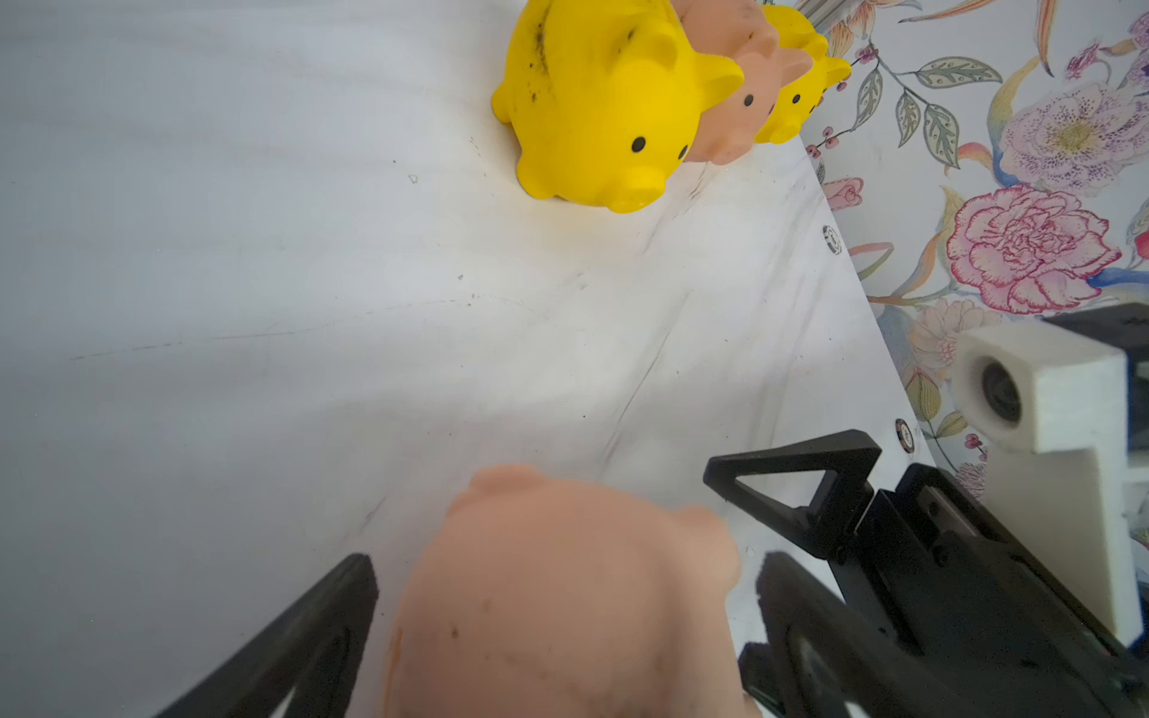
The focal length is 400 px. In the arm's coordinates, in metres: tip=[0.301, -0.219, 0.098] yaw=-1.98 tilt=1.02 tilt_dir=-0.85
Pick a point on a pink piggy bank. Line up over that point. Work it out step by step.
Pink piggy bank: pixel (727, 28)
Spot straight below the gripper: (447, 561)
Gap right in the picture: about 0.112 m
Gap up in the picture: about 0.283 m
Picture right, in the arm's axes = (cos(yaw), sin(yaw)) = (cos(-1.98), sin(-1.98)) = (-0.398, -0.917)
Picture up, in the arm's axes = (-sin(yaw), cos(yaw)) = (0.917, -0.398)
Move = gap right * picture right + gap up * picture up = 0.112 * (-0.398, -0.917) + 0.283 * (0.917, -0.398) = (0.215, -0.215) m
Goal = tip + move = (0.301, -0.219) + (0.215, -0.215) = (0.516, -0.434) m
Length of the move = sqrt(0.215^2 + (-0.215)^2) = 0.304 m
Lined up before moving (within 0.02 m)? 0.304 >= 0.02, so no
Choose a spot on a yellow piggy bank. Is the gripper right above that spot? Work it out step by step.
Yellow piggy bank: pixel (604, 96)
Spot straight below the gripper: (447, 561)
Gap right in the picture: about 0.023 m
Gap up in the picture: about 0.177 m
Picture right, in the arm's axes = (cos(yaw), sin(yaw)) = (cos(-1.98), sin(-1.98)) = (-0.398, -0.917)
Picture up, in the arm's axes = (-sin(yaw), cos(yaw)) = (0.917, -0.398)
Move = gap right * picture right + gap up * picture up = 0.023 * (-0.398, -0.917) + 0.177 * (0.917, -0.398) = (0.153, -0.092) m
Goal = tip + move = (0.301, -0.219) + (0.153, -0.092) = (0.454, -0.311) m
Length of the move = sqrt(0.153^2 + (-0.092)^2) = 0.179 m
Lined up (within 0.02 m)? 0.179 >= 0.02, so no
